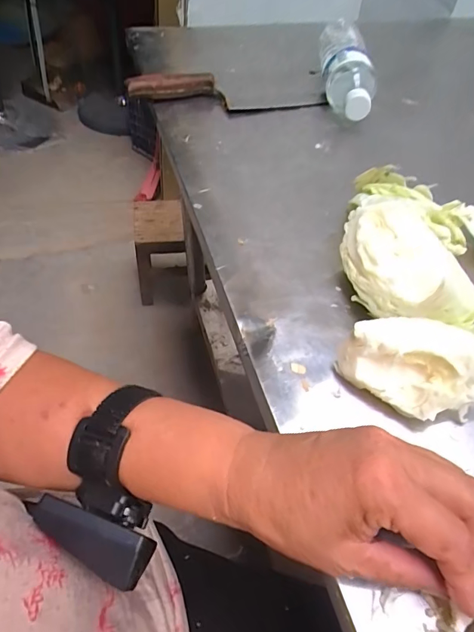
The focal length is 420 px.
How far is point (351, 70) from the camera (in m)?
0.575
